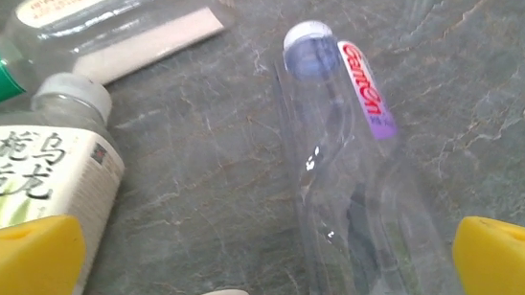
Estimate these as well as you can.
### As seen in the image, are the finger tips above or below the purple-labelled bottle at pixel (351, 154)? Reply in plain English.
The finger tips appear below the purple-labelled bottle at pixel (351, 154) in the image.

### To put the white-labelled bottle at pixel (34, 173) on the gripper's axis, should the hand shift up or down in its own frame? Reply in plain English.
For pointing at the white-labelled bottle at pixel (34, 173), the required vertical shift in the gripper's own frame is down.

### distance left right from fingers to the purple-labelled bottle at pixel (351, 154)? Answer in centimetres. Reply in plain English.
The arm's lateral step to align the jaws with the purple-labelled bottle at pixel (351, 154) is 4.7 cm right.

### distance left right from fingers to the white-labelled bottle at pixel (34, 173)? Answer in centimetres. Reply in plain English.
The arm's lateral step to align the jaws with the white-labelled bottle at pixel (34, 173) is 10.1 cm left.

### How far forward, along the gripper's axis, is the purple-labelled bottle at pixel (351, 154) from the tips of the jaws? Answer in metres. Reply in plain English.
In the pointing direction, the distance still to close between the jaws and the purple-labelled bottle at pixel (351, 154) is 0.105 m.

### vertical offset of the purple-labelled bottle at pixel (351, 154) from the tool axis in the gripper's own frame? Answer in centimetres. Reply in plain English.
The up/down offset of the purple-labelled bottle at pixel (351, 154) from the tool axis, in the gripper frame, is 5.0 cm down.

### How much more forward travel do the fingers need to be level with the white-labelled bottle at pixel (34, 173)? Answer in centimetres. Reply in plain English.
The fingertips would come level with the white-labelled bottle at pixel (34, 173) after a forward move of 6.1 cm.

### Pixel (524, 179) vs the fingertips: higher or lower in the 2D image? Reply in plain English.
Pixel (524, 179) is higher in the 2D image.

